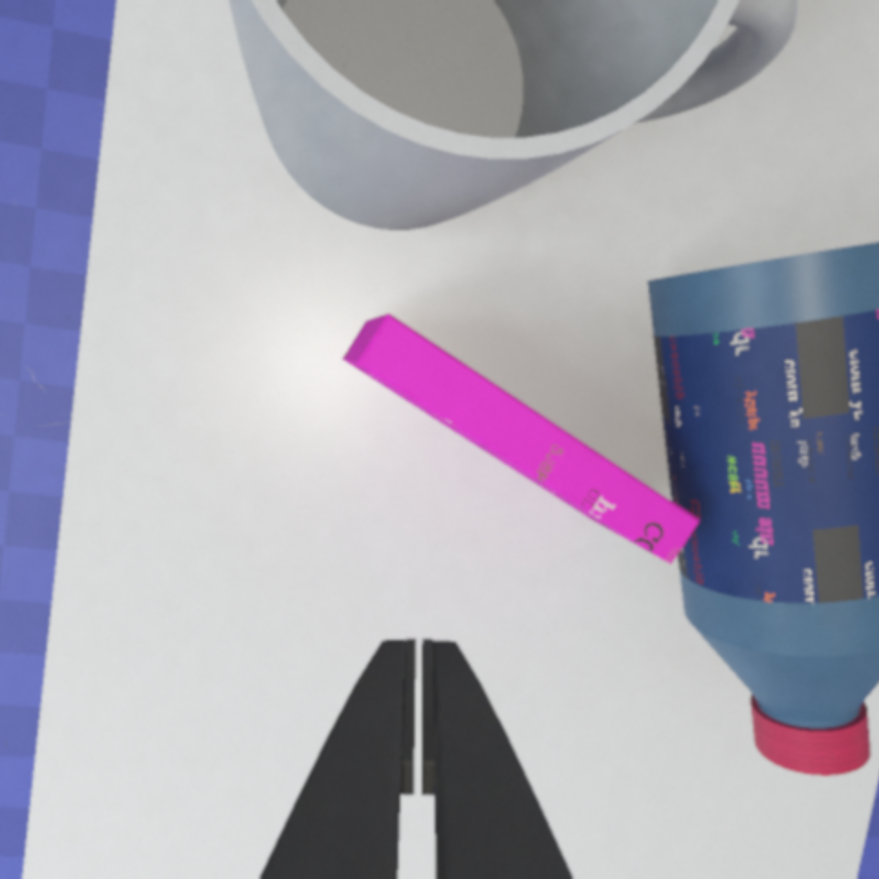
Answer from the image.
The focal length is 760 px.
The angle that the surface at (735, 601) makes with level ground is 63 degrees.
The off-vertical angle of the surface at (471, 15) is 90 degrees.
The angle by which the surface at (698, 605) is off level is 89 degrees.
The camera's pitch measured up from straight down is 14 degrees.
